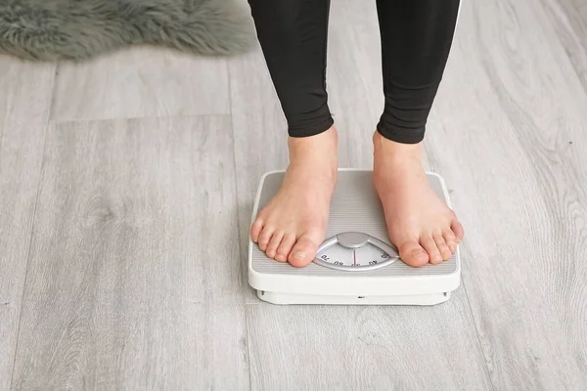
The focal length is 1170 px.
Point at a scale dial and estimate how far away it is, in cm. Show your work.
Position in the image: (355, 252)
Edge pixels: (318, 252), (398, 253)
Apparent size = sqrt((398 - 318)^2 + (253 - 252)^2) = 80 px
Actual size ≈ 10.1 cm
Distance = focal length * actual size / apparent size = 1170 * 10.1 / 80 = 147.7 cm
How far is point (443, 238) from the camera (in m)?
1.473
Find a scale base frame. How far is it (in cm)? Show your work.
Position in the image: (352, 300)
Edge pixels: (258, 296), (448, 298)
Apparent size = sqrt((448 - 258)^2 + (298 - 296)^2) = 190 px
Actual size ≈ 24.1 cm
Distance = focal length * actual size / apparent size = 1170 * 24.1 / 190 = 148.4 cm
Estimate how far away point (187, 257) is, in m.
1.554
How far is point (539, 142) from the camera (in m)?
1.722
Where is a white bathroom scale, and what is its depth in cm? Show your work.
Position in the image: (352, 255)
Edge pixels: (248, 243), (460, 265)
Apparent size = sqrt((460 - 248)^2 + (265 - 243)^2) = 213 px
Actual size ≈ 26.5 cm
Distance = focal length * actual size / apparent size = 1170 * 26.5 / 213 = 145.6 cm
